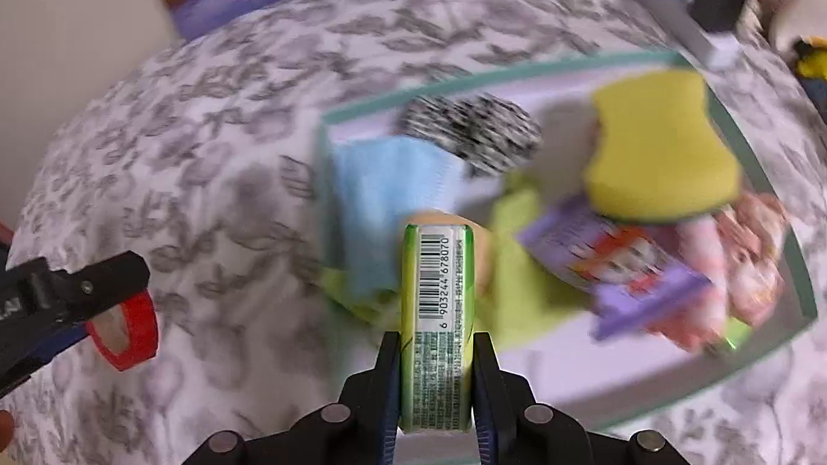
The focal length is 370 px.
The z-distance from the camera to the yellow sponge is 151 mm.
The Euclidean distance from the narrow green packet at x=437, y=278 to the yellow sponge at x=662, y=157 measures 127 mm.
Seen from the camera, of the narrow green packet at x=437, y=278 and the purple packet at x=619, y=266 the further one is the purple packet.
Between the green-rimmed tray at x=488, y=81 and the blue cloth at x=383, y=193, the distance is 123 mm.
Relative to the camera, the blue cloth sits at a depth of 196 mm.
